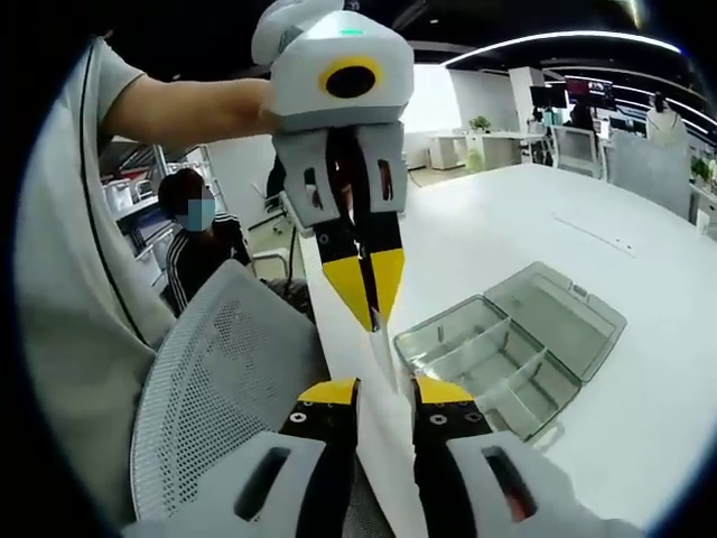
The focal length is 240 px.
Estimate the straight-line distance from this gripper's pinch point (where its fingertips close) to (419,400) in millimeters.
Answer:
44

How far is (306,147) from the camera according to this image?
0.394ft

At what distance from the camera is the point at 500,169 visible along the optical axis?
0.917 metres

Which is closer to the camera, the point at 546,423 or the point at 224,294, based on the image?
the point at 546,423

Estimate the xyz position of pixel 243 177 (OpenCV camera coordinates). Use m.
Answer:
(-2.384, -1.714, 3.543)

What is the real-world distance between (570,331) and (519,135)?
4.084 meters

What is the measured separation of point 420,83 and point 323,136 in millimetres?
5304

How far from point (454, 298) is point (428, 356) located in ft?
0.352

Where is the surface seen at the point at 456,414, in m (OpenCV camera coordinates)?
(0.030, 0.052, 0.072)

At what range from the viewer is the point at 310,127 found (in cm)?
11.4

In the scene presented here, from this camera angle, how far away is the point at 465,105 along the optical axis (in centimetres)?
403.3

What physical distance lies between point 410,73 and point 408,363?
0.221 meters

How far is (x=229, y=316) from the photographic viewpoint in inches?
9.06

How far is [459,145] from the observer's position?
396.8 cm

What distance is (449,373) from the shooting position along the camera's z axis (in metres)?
0.215

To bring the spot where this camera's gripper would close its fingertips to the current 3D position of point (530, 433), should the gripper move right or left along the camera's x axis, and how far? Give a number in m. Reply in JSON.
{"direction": "right", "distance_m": 0.107}

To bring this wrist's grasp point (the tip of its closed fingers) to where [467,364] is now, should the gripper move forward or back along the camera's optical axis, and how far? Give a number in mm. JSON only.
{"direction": "forward", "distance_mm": 93}

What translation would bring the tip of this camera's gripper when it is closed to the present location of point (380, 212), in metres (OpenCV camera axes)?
(-0.009, -0.090, 0.007)

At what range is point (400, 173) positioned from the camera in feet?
0.446

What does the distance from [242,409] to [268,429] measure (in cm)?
3.3

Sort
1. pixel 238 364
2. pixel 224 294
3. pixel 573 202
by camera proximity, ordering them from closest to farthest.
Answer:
1. pixel 238 364
2. pixel 224 294
3. pixel 573 202

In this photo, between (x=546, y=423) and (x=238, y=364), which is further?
(x=238, y=364)

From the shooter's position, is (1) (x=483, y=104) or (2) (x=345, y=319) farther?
(1) (x=483, y=104)

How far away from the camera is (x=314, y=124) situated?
0.368 ft

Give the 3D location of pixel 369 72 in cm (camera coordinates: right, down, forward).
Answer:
(-0.3, -8.9, 7.7)

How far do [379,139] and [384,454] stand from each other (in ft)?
0.839

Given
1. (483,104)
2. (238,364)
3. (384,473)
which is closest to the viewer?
(384,473)
